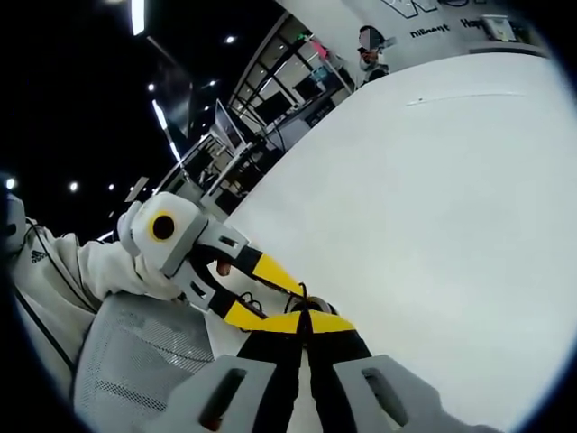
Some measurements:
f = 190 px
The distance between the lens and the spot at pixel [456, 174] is 5 in.
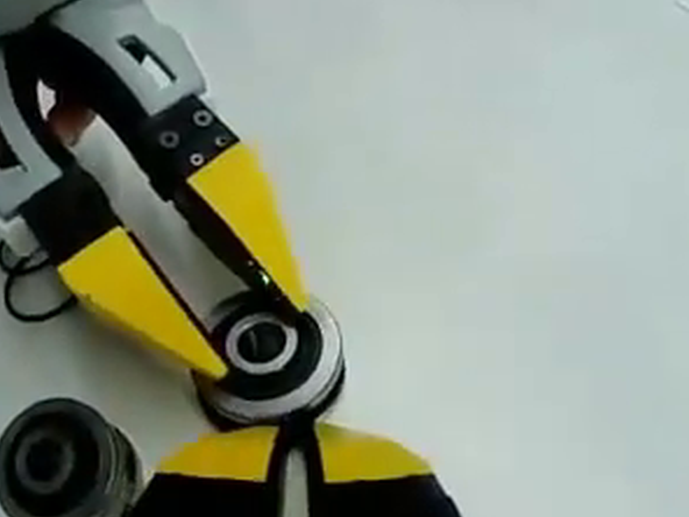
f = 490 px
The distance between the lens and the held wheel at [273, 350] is 5 in.
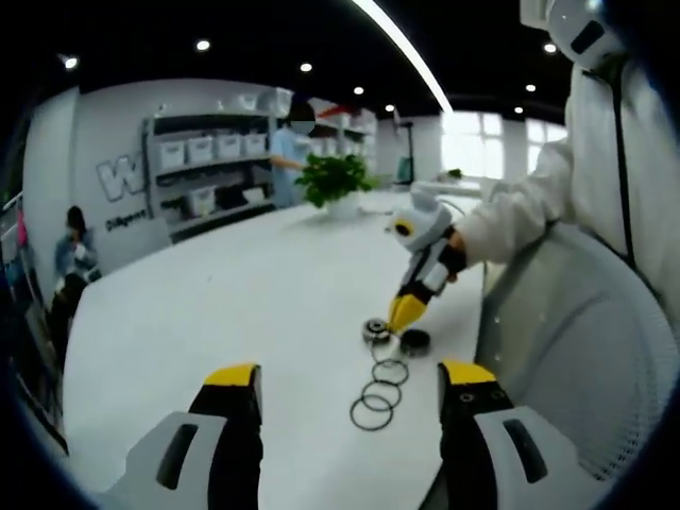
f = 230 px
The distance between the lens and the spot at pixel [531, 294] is 10 in.
